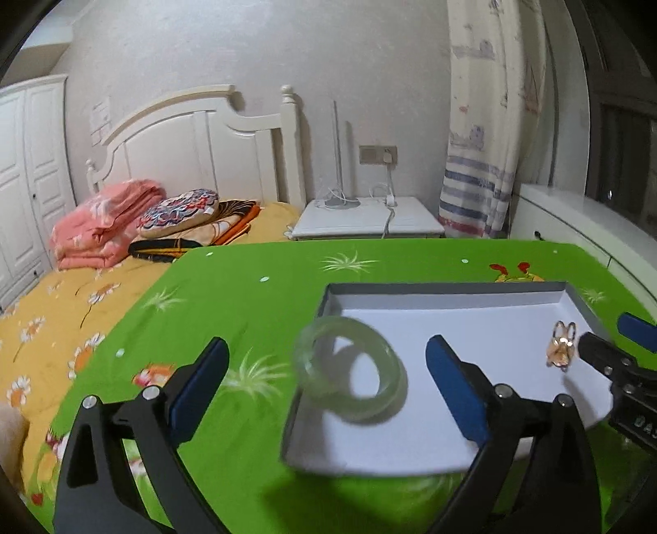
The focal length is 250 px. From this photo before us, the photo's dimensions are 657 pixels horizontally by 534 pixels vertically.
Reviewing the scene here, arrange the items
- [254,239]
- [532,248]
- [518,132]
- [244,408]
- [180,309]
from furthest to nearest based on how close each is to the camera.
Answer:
[254,239]
[518,132]
[532,248]
[180,309]
[244,408]

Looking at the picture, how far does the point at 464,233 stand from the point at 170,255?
104.8 cm

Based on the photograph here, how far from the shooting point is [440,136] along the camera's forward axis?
0.978 m

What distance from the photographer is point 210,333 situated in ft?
0.759

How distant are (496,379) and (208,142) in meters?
1.327

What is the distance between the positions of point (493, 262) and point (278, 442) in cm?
34.4

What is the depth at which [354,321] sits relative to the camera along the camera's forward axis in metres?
0.183

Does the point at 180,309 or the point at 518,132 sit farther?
the point at 518,132

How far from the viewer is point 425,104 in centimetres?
90.7

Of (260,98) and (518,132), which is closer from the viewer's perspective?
(518,132)

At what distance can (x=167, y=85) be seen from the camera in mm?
880

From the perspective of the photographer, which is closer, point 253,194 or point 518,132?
point 518,132

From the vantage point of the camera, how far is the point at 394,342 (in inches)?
8.17

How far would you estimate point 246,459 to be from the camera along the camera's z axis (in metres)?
0.125

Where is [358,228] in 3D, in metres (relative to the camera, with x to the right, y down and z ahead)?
(0.103, -0.138, 0.827)

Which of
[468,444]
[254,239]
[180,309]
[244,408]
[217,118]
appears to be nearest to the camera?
[468,444]

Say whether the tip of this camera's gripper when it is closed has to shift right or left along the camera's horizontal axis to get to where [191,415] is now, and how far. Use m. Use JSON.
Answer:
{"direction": "left", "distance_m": 0.047}

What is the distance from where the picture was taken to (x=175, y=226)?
0.766 m

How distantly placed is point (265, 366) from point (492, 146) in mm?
913

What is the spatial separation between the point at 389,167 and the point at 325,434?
1.141 metres

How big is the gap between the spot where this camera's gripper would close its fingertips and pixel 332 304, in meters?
0.111

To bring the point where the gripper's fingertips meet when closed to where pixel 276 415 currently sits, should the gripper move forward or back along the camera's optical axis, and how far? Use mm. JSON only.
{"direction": "forward", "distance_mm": 26}

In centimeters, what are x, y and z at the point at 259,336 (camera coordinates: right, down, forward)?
(-6.4, 6.2, 22.8)

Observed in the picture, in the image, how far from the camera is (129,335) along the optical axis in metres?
0.225

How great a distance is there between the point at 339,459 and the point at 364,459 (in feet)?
0.050

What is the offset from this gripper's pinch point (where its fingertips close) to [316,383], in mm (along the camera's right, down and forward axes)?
(-6, 30, 4)

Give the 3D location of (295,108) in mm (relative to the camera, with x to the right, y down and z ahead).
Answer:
(-138, -691, 921)
